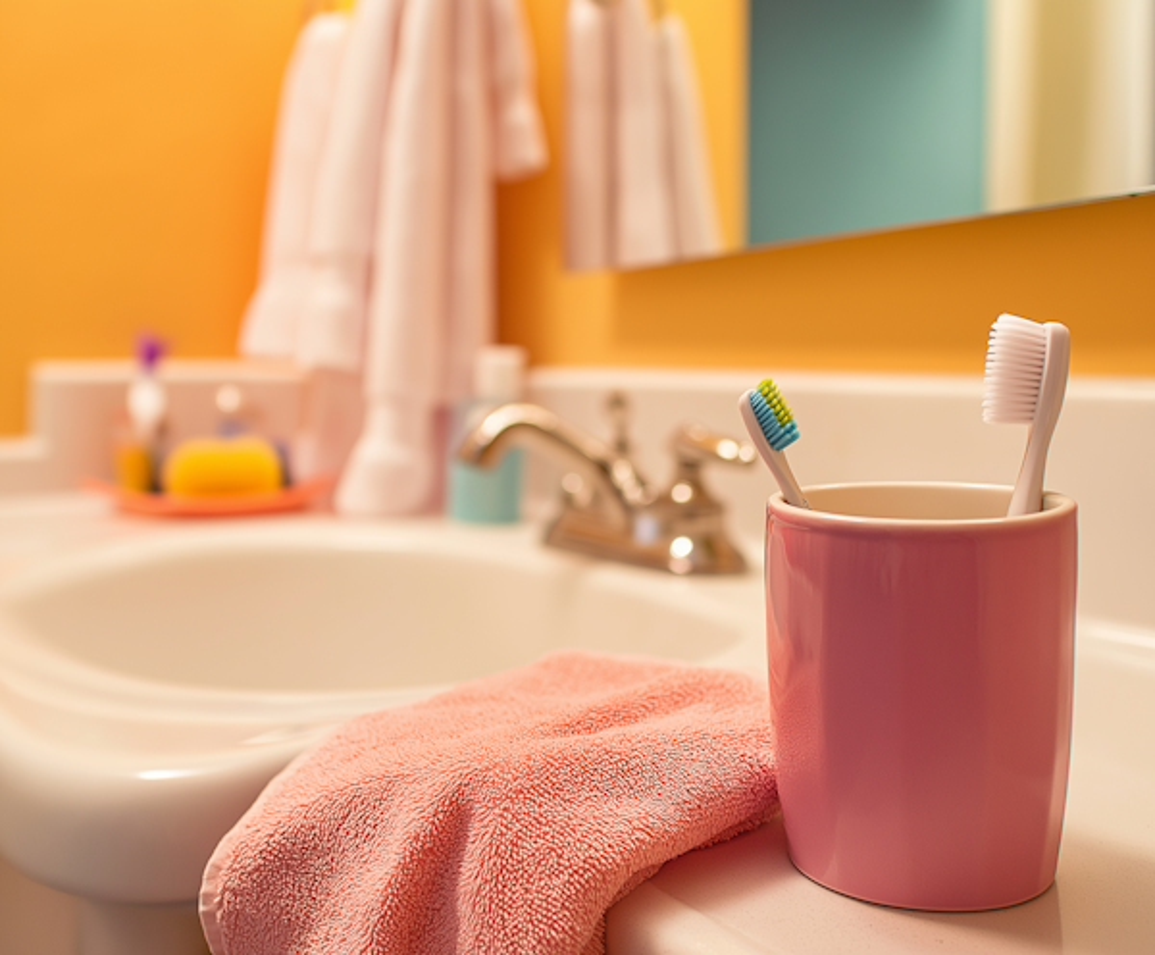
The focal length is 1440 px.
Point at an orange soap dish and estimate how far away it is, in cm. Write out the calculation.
Position in the image: (212, 503)
Endpoints: (85, 488), (332, 486)
Size in the image = sqrt((332 - 85)^2 + (488 - 486)^2) = 247 px
True size ≈ 14.9 cm
Depth = focal length * true size / size in the image = 1440 * 14.9 / 247 = 86.9 cm
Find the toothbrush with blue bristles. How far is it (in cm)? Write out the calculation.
Position in the image: (772, 436)
Endpoints: (757, 387), (795, 505)
Size in the image = sqrt((795 - 757)^2 + (505 - 387)^2) = 124 px
True size ≈ 3.6 cm
Depth = focal length * true size / size in the image = 1440 * 3.6 / 124 = 41.8 cm
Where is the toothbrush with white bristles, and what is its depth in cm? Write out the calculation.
Position in the image: (1026, 395)
Endpoints: (1025, 318), (1028, 513)
Size in the image = sqrt((1028 - 1025)^2 + (513 - 318)^2) = 195 px
True size ≈ 5.4 cm
Depth = focal length * true size / size in the image = 1440 * 5.4 / 195 = 39.9 cm
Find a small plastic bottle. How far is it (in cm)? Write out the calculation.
Position in the image: (507, 474)
Endpoints: (478, 522), (499, 345)
Size in the image = sqrt((499 - 478)^2 + (522 - 345)^2) = 178 px
True size ≈ 10.5 cm
Depth = focal length * true size / size in the image = 1440 * 10.5 / 178 = 84.9 cm
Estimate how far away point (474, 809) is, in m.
0.420
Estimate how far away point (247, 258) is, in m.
1.028
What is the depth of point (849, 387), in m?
0.695
